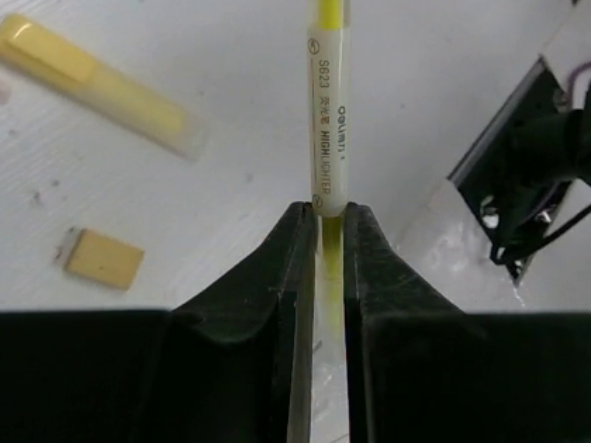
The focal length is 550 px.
Along the camera's viewing axis, the pale yellow marker is 293mm out.
The estimate for the length of the tan eraser is 34mm.
The physical width of the tan eraser comes out to 24mm.
Going straight from the thin yellow highlighter @ column 328, row 62 to the tan eraser @ column 103, row 258 covers 213mm.
